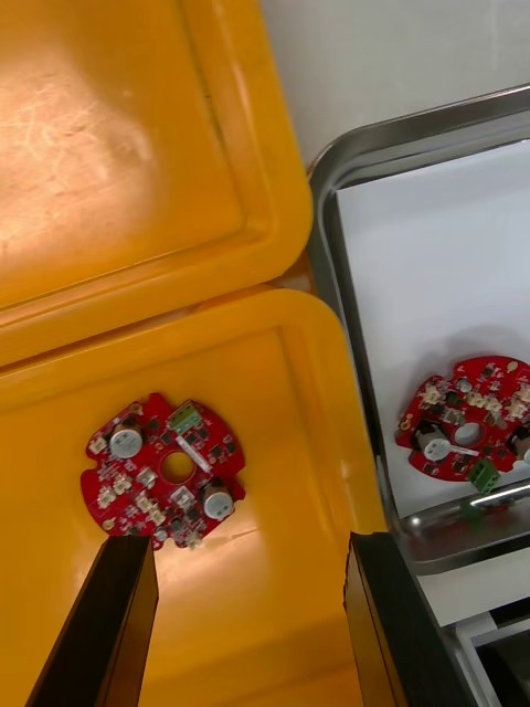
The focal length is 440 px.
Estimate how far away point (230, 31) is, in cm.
14.9
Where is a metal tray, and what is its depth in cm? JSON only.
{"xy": [491, 122], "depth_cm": 20.2}
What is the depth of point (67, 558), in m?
0.265
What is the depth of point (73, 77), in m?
0.203
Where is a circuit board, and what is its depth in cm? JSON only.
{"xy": [127, 484], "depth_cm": 23.7}
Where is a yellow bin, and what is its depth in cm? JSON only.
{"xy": [131, 162], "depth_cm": 21.5}
